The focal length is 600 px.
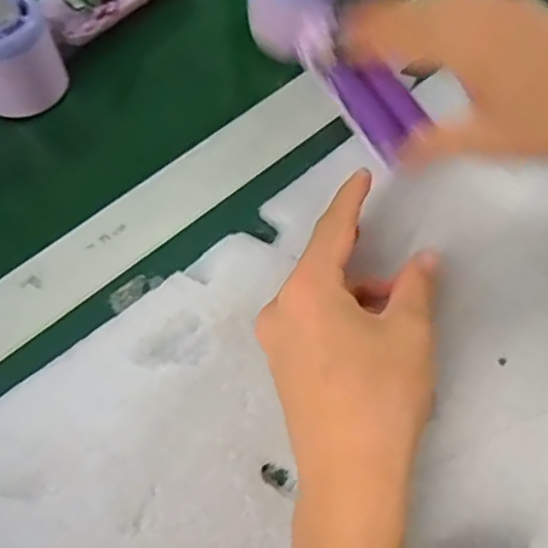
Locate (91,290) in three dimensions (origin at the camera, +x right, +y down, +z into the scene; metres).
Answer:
(-0.099, 0.009, 0.332)

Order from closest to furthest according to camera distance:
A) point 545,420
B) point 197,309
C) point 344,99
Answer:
point 545,420
point 197,309
point 344,99

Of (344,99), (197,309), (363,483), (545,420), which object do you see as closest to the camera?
(363,483)

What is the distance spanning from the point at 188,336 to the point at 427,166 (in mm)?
160

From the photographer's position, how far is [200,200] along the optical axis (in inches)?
13.94

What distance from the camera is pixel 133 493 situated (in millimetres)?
271

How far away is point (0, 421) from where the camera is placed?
29.0 centimetres

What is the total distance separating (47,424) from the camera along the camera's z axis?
287mm

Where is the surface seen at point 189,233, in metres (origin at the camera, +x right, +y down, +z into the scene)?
(-0.048, -0.023, 0.346)

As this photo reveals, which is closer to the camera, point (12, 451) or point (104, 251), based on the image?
point (12, 451)

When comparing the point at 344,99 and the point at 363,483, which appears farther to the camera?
the point at 344,99

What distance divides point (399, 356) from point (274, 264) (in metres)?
0.113

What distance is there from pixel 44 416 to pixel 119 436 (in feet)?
0.125

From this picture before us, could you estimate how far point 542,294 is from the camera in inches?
12.14

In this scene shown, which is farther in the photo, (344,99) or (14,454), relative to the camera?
(344,99)

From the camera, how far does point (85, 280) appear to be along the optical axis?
0.334 meters

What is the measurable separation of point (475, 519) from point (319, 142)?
21.9cm

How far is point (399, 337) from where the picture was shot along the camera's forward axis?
0.761 feet

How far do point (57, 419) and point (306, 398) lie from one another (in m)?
0.133

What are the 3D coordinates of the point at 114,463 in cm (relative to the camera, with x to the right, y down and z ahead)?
(-7.4, 8.9, 27.8)

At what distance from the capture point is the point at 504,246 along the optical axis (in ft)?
1.045

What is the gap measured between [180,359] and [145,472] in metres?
0.057

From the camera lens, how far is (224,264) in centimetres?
32.5
